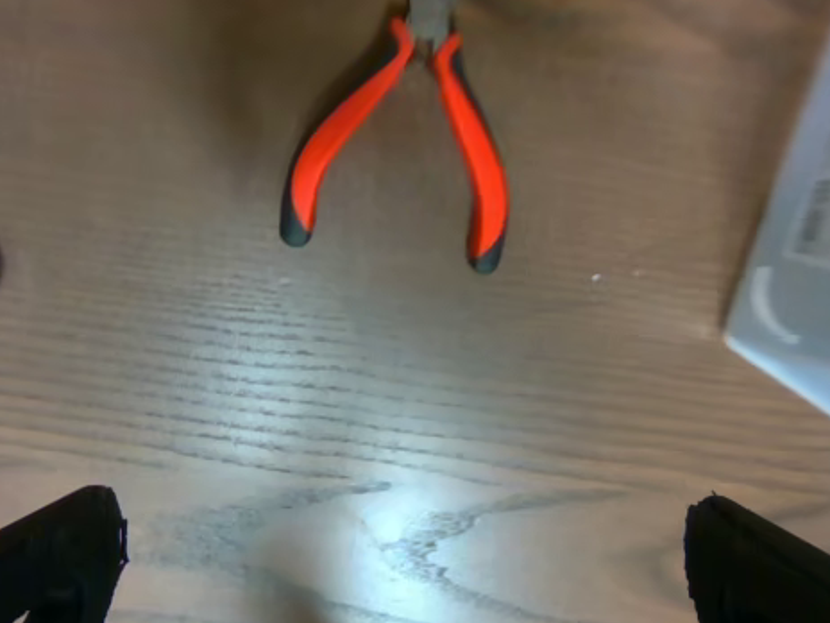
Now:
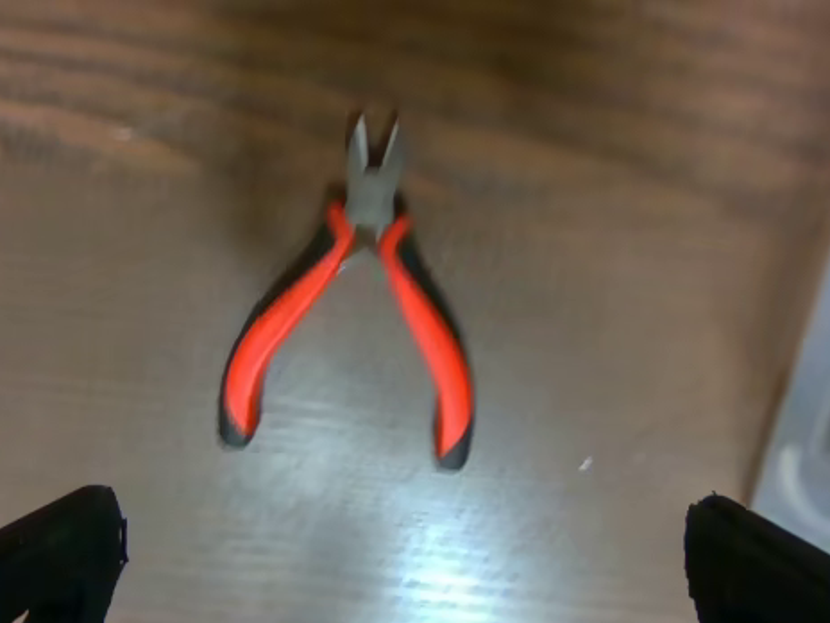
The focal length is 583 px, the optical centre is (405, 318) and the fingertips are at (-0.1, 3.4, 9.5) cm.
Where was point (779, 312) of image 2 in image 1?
[762, 147]
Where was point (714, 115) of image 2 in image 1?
out of view
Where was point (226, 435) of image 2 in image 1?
[286, 236]
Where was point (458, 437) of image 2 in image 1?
[494, 239]
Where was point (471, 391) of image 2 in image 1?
[506, 199]
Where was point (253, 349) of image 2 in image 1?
[315, 153]
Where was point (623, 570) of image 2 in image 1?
[620, 375]
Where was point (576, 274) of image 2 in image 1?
[597, 103]
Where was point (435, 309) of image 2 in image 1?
[480, 123]
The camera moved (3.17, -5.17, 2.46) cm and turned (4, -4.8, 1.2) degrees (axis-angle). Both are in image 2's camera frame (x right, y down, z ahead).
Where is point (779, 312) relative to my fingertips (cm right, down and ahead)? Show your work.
Same point in image 1: (762, 147)
Lens distortion: small
With the camera's turn undone = (762, 147) rotated by (-4, 4.8, -1.2) degrees = (822, 174)
Parallax in y = 174 - 312 = -138 px
Pixels from centre = 174 - 318 = -144 px
Depth = (focal length × move down - pixels from centre × move ahead) / parallax = (583 × (-5.17) - (-144) × 2.46) / (-138) = (-3014.11 - (-354.24)) / (-138) = -2659.87 / (-138) = 19.3 cm
Right of the camera = (x - centre x) × depth / focal length = (779 - 405) × 19.3 / 583 = 12.4 cm
Down from the camera = (y - centre y) × depth / focal length = (312 - 318) × 19.3 / 583 = -0.2 cm
Offset = (right, down, depth) - fingertips = (12.4, -0.2, 19.3) - (-0.1, 3.4, 9.5) = (12.5, -3.6, 9.8) cm
Between the fingers? no
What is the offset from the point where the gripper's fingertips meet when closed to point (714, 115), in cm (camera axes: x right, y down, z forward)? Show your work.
Same point in image 1: out of view, so can't triangulate
Depth by eye ≈ 17.6 cm
Right of the camera = (x - centre x) × depth / focal length = (714 - 405) × 17.6 / 583 = 9.3 cm
Down from the camera = (y - centre y) × depth / focal length = (115 - 318) × 17.6 / 583 = -6.1 cm
Offset = (right, down, depth) - fingertips = (9.3, -6.1, 17.6) - (-0.1, 3.4, 9.5) = (9.4, -9.5, 8.1) cm
Between the fingers? no
